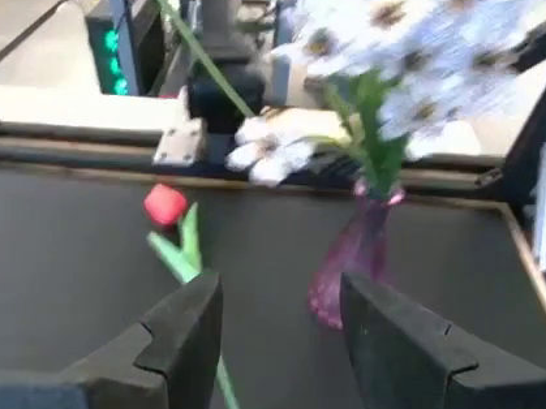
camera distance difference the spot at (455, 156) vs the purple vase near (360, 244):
23.3 cm
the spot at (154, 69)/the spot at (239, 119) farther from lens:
the spot at (154, 69)
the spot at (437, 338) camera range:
7.0 cm
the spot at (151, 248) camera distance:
44.5 cm
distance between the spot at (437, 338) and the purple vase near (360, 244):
27.9 cm
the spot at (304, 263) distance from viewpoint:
44.6 cm
